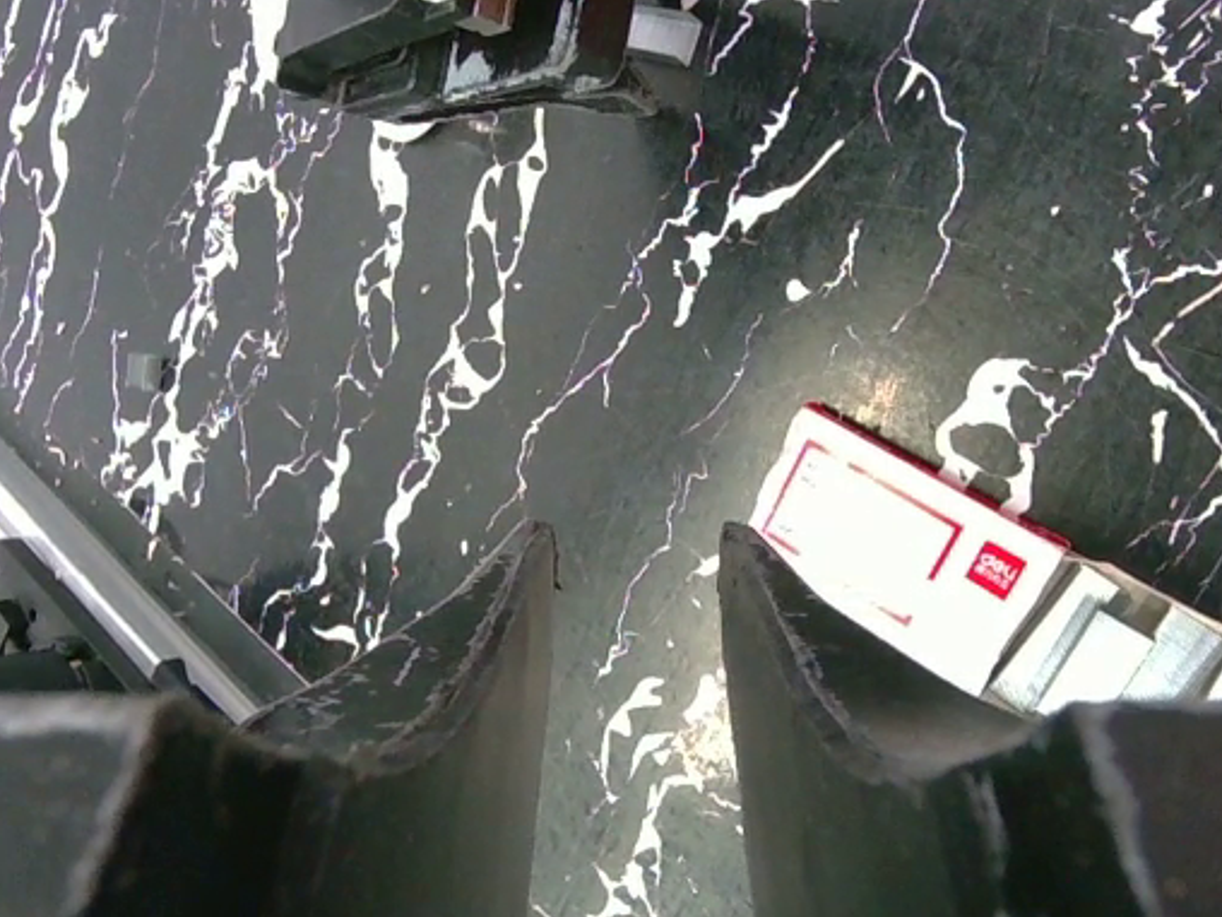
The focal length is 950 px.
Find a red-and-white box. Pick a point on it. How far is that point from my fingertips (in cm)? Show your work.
Where the fingertips would meet: pixel (640, 554), depth ≈ 14.9 cm
Red-and-white box: pixel (917, 559), depth ≈ 21.4 cm
Forward = object depth - fingertip depth = 21.4 - 14.9 = 6.5 cm
Right of the fingertips ≈ 6.2 cm
Down from the fingertips ≈ 1.0 cm
Straight-line distance = sqrt(forward^2 + right^2 + down^2) = sqrt(6.5^2 + 6.2^2 + 1.0^2) = 9.0 cm
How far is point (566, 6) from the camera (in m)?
0.151
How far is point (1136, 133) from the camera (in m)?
0.204
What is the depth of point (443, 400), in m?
0.306
